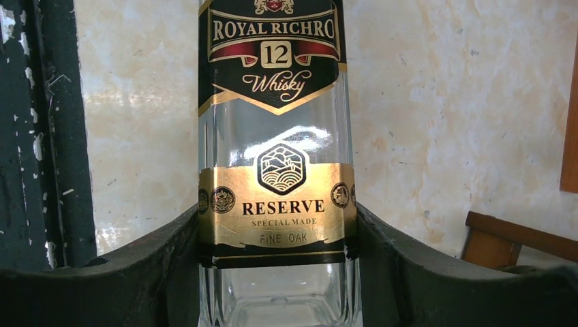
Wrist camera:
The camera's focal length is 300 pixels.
Work out how far point <547, 251> is from the camera's viewpoint. Measure in millimeters.
226 millimetres

In this image, which is closer: point <110, 17> or point <392, 60>?
Point <110, 17>

Quick one: depth of point <1, 195> (millimeters)?
161 millimetres

What's the depth to point <369, 295> (millimeters)?
103 millimetres

